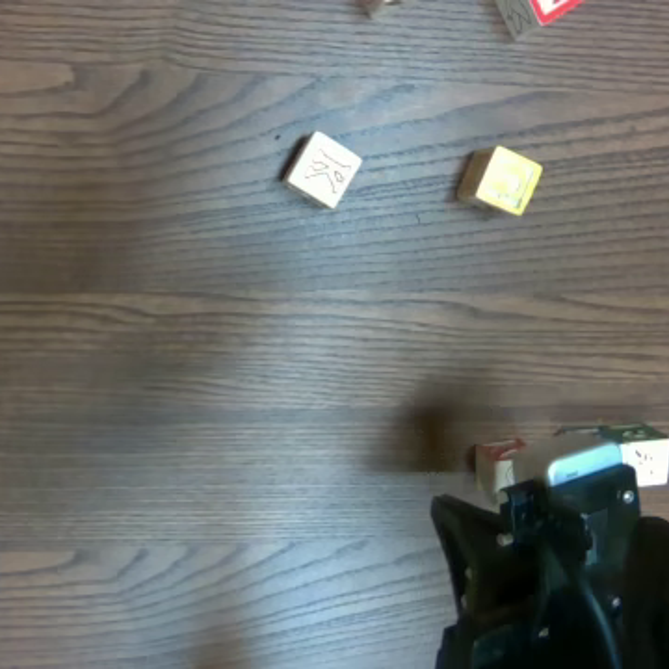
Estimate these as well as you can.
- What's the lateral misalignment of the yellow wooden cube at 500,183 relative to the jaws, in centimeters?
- 11.0 centimeters to the right
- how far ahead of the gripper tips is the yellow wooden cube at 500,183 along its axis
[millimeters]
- 260 millimeters
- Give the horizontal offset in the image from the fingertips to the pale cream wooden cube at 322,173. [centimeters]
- 1.3 centimeters to the right
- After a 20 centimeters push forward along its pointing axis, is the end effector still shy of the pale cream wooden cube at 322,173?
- Yep
